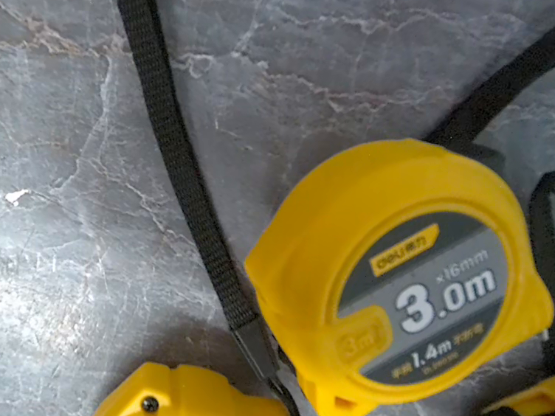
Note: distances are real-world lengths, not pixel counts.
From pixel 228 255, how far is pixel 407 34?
71 mm

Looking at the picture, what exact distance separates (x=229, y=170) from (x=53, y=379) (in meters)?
0.083

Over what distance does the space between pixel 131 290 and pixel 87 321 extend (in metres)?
0.017

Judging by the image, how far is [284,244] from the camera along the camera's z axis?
0.389 feet

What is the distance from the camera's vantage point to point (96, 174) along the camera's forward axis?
0.132m

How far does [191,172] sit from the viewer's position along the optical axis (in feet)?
0.441

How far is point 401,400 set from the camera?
13.5 centimetres

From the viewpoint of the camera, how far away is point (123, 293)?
14.4 cm

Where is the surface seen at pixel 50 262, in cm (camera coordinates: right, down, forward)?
(-6.6, 1.5, 13.5)

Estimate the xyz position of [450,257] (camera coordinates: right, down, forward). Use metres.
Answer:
(0.035, 0.010, 0.124)

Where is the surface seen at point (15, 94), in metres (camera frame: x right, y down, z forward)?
(-0.070, -0.029, 0.120)

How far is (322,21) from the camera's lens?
0.135 m

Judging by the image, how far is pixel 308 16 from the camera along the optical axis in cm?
13.4

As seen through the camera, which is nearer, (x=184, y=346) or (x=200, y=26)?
(x=200, y=26)

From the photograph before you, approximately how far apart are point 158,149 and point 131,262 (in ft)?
0.107

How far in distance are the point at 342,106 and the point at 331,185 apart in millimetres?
31

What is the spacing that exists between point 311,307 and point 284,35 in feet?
0.212

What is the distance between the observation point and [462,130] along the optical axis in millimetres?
147

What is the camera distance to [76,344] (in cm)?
14.5
